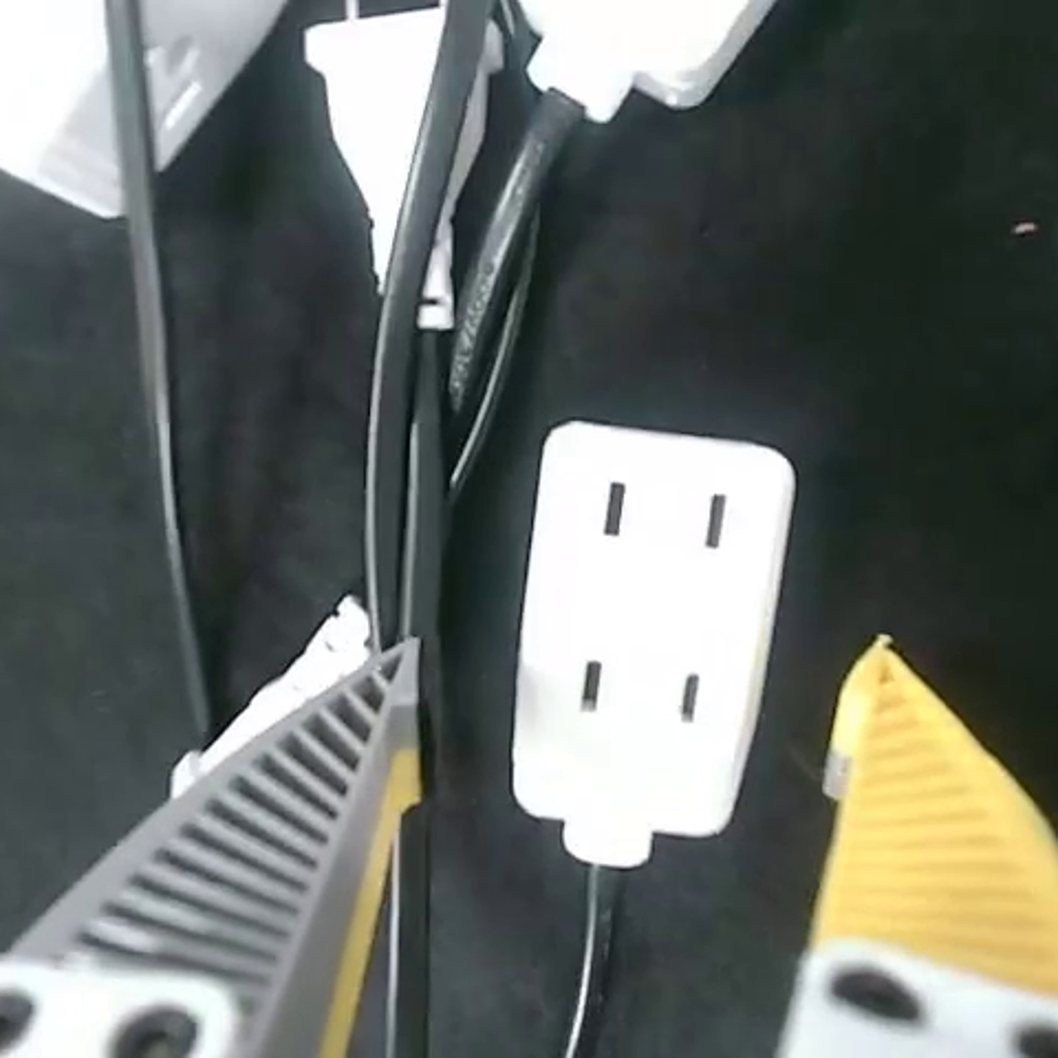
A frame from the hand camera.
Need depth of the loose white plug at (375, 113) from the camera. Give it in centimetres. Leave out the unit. 12.7
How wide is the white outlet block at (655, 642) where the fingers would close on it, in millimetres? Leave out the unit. 29
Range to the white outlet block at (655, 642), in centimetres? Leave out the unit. 12.0
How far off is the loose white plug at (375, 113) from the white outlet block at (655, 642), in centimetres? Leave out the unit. 7.5
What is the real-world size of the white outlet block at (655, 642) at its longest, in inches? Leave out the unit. 2.2
